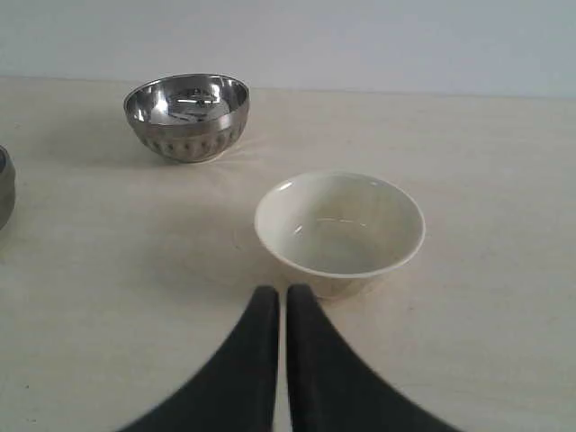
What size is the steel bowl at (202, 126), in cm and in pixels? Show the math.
True size ≈ 12.4 cm
Edge pixels: (127, 118), (247, 118)
Apparent size = 247 - 127 = 120 px
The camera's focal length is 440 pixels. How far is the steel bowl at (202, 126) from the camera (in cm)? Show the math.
Distance from the camera = focal length × true size / apparent size = 440 × 12.4 / 120 = 45.5 cm
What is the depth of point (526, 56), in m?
0.593
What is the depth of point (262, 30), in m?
0.622
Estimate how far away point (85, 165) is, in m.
0.501
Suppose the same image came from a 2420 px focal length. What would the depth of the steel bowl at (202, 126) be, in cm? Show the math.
Distance from the camera = focal length × true size / apparent size = 2420 × 12.4 / 120 = 250.1 cm
